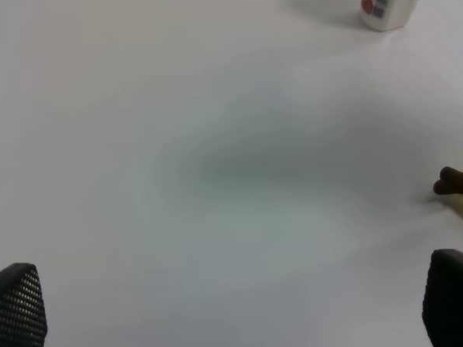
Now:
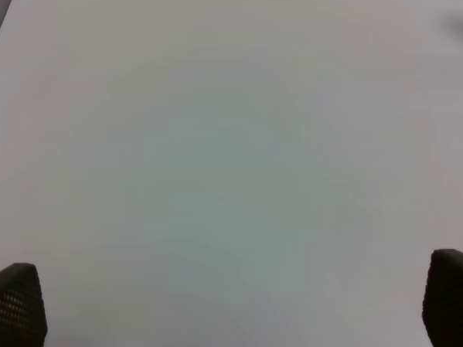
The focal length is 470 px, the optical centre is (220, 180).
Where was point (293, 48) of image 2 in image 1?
[151, 56]
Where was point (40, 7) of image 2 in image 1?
out of view
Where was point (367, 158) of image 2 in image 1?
[246, 144]
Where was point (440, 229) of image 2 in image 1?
[325, 191]
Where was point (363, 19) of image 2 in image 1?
[210, 15]
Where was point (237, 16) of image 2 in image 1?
[88, 37]
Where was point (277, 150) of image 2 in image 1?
[161, 158]
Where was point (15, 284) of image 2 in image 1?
on the gripper
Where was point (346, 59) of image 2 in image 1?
[204, 56]
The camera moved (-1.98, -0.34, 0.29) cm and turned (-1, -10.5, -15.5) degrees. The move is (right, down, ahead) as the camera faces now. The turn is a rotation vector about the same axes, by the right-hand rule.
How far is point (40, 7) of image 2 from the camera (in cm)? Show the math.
Same point in image 1: out of view, so can't triangulate
Estimated depth: about 55.0 cm
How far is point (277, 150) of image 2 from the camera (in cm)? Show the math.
Same point in image 1: (161, 158)
Lens distortion: small
Without the rotation = (161, 158) rotated by (1, 10.5, 15.5) degrees = (256, 147)
Parallax in x = 256 - 277 = -21 px
Pixels from centre = 256 - 220 = 36 px
Depth = (focal length * move right - pixels from centre * move ahead) / parallax = (470 * (-1.98) - 36 * 0.29) / (-21) = (-930.6 - 10.44) / (-21) = -941.04 / (-21) = 44.8 cm
